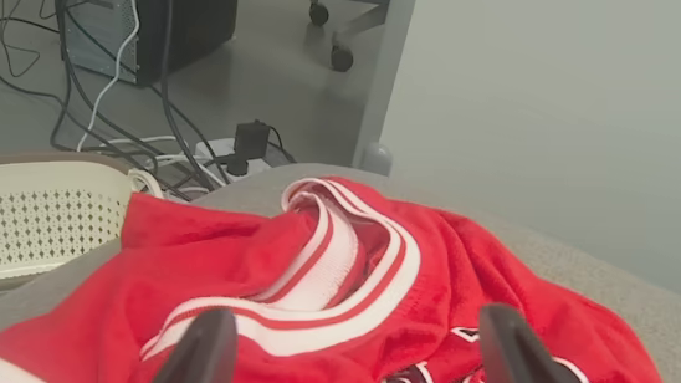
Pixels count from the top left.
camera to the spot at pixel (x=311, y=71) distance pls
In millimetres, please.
1956 millimeters
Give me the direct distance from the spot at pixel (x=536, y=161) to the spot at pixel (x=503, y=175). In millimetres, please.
41 millimeters
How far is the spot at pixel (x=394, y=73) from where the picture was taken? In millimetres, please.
724 millimeters
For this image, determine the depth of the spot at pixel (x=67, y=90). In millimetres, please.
1422 millimeters
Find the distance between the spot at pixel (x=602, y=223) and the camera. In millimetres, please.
645 millimeters
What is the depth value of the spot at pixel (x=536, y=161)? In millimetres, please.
663 millimeters
